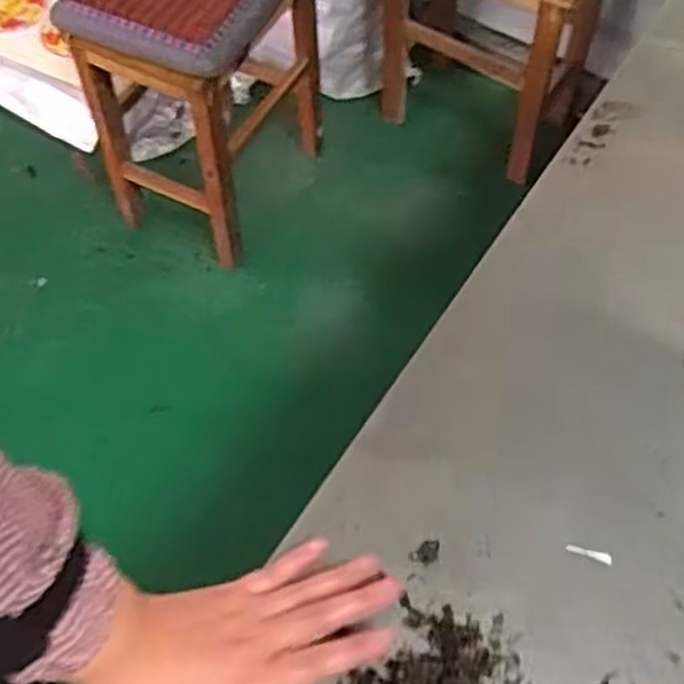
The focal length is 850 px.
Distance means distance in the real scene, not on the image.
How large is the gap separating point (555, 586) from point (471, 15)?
1.37 meters

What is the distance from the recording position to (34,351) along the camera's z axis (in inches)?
57.77

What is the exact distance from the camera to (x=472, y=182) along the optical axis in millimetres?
1543

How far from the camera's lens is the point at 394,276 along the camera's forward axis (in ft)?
4.96

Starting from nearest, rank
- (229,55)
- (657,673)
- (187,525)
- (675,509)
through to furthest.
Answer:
(657,673) < (675,509) < (229,55) < (187,525)

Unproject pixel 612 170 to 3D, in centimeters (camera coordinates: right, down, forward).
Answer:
(25.1, -16.0, 76.5)

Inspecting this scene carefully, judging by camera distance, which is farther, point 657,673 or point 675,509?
point 675,509

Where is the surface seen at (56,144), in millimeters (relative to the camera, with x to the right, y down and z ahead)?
(-505, -355, 1543)

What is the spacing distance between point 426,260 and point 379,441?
2.963 feet

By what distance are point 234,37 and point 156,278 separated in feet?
1.59

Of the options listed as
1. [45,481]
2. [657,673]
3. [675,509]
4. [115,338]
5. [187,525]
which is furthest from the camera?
[115,338]

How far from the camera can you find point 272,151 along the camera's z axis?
5.127 feet

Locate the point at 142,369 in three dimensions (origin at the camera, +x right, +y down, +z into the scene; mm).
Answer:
(-320, 40, 1425)

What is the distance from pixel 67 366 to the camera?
4.765ft

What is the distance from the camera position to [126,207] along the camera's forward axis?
4.773 ft

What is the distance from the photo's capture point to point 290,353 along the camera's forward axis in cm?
141.0

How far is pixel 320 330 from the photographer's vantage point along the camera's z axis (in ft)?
4.61

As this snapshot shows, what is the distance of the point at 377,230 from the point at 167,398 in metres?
0.48

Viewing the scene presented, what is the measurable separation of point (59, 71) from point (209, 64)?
1.729ft

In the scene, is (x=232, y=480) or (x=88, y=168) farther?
(x=88, y=168)

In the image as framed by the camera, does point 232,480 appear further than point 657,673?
Yes

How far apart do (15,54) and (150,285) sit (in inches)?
19.01

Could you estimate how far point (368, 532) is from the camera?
0.59 m
